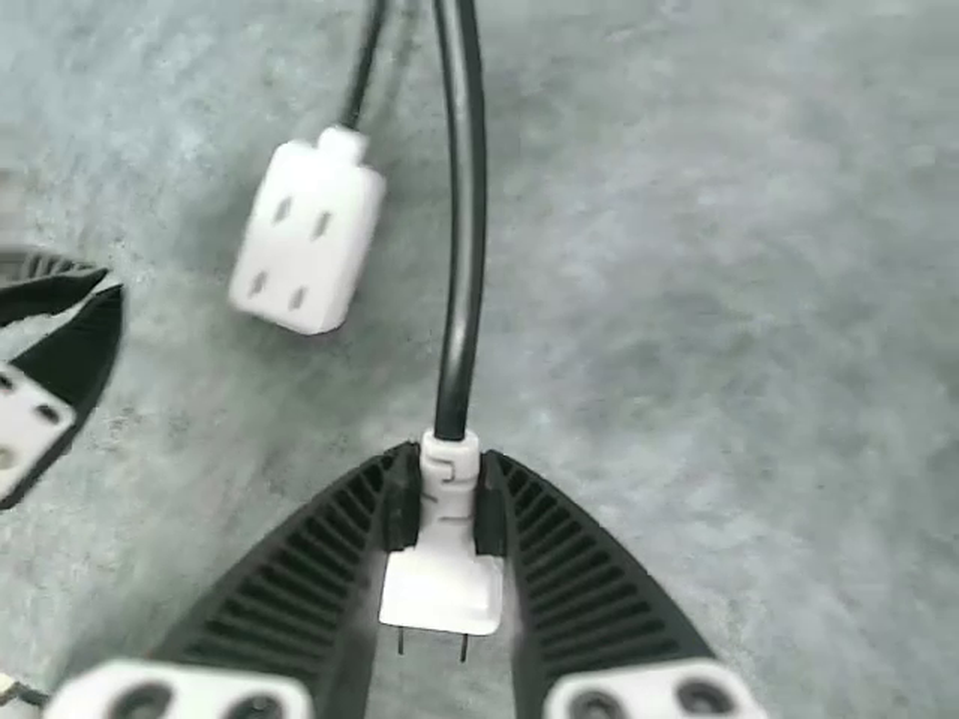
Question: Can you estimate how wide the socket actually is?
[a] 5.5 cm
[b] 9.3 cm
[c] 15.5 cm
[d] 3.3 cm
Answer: d

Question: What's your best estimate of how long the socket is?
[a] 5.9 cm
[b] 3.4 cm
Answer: a

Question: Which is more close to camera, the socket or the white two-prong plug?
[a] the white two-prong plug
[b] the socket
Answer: a

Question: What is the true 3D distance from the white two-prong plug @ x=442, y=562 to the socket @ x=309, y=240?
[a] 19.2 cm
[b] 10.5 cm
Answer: b

